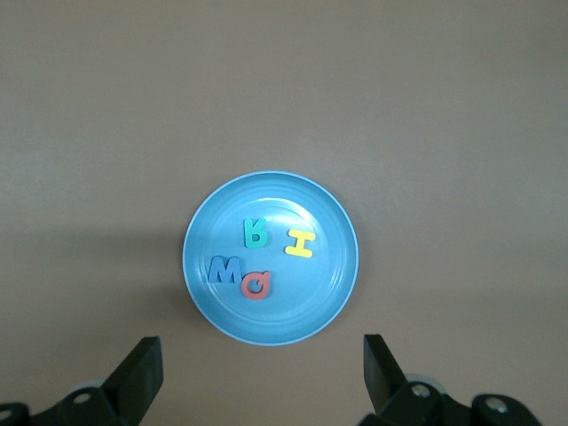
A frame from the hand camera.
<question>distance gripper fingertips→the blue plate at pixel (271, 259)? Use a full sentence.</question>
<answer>The blue plate at pixel (271, 259) sits 241 mm from the gripper's fingertips.</answer>
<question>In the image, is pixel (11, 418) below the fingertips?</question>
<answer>Yes.</answer>
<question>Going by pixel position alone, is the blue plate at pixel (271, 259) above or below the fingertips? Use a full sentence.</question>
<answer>The blue plate at pixel (271, 259) appears above the fingertips in the 2D image.</answer>
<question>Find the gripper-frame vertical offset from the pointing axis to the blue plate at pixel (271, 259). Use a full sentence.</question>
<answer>The gripper's vertical error to the blue plate at pixel (271, 259), expressed in its own frame, is 21 mm down.</answer>
